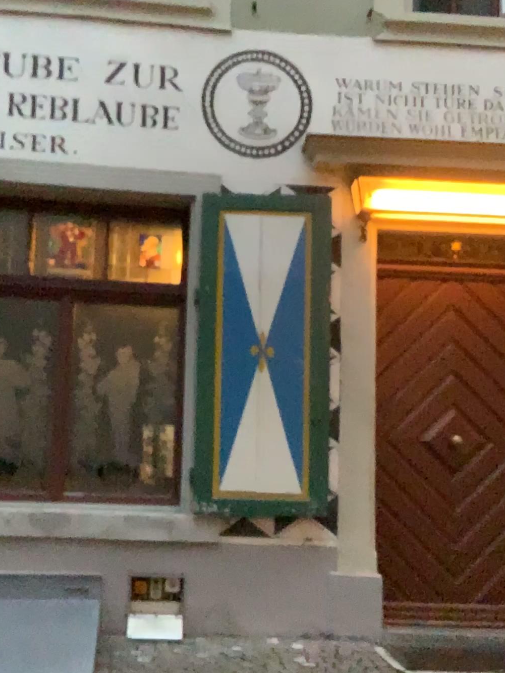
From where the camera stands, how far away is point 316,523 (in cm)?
471

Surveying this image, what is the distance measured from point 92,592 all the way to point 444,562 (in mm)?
2104

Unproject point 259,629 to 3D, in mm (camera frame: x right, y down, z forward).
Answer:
(38, 1664, 4541)

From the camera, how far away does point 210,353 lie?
15.6 feet

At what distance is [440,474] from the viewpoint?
4984 millimetres

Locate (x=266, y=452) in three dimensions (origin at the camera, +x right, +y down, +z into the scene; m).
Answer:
(0.08, 0.67, 4.67)

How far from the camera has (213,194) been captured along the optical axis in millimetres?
4935

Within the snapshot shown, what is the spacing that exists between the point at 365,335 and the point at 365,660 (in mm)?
1890

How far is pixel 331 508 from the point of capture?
4.76 meters

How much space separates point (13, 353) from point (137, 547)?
1.40 m

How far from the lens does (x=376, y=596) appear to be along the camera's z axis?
4.69 metres

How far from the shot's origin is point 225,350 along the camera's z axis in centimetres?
472

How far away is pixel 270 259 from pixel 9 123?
1.81 m

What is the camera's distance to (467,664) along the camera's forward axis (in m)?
4.09

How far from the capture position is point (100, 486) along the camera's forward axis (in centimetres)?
482

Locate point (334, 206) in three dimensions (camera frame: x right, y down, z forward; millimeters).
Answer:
(500, -792, 4995)

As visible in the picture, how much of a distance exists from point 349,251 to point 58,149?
186cm
